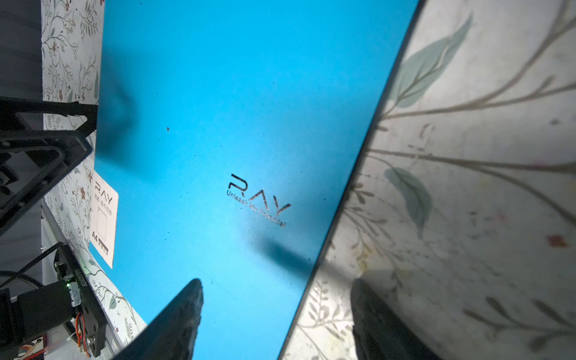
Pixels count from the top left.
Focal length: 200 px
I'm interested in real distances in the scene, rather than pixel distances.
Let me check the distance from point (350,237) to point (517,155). Approximately 6.2 centimeters.
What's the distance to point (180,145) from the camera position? 14.2 centimeters from the camera.
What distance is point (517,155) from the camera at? Its depth is about 6.5 centimeters.
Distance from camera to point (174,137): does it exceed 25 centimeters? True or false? false
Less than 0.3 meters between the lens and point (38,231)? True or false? false
